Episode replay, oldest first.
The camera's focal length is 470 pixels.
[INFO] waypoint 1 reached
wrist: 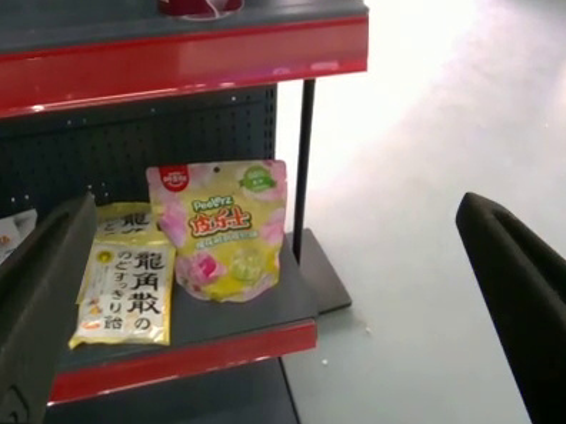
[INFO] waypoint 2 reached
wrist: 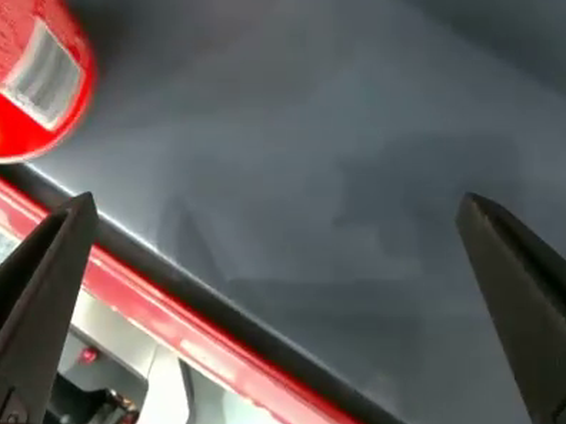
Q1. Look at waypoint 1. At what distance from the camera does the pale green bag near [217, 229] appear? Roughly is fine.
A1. around 2 ft

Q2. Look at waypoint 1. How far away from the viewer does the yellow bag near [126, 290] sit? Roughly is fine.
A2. around 2 ft

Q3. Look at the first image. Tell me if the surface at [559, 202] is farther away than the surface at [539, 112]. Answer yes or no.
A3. no

